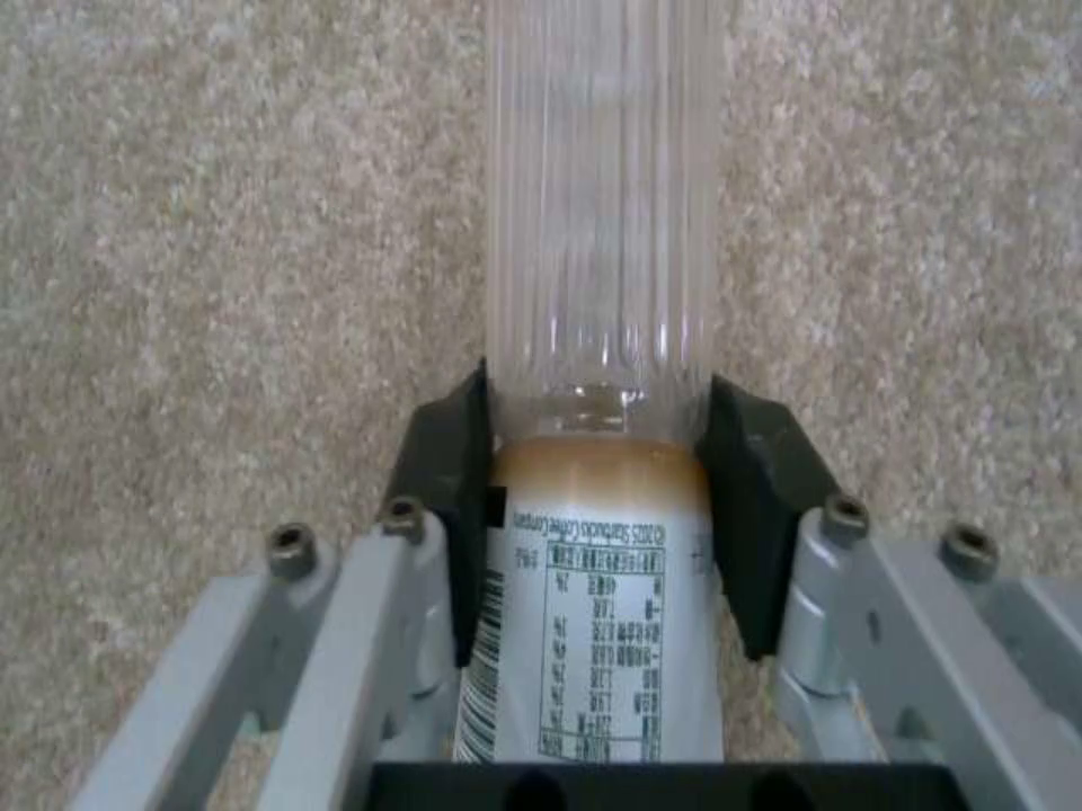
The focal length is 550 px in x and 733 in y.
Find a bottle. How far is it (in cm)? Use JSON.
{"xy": [592, 668], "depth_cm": 9.6}
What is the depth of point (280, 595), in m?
0.08
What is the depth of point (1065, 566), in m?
0.13
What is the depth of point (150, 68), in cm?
16.6
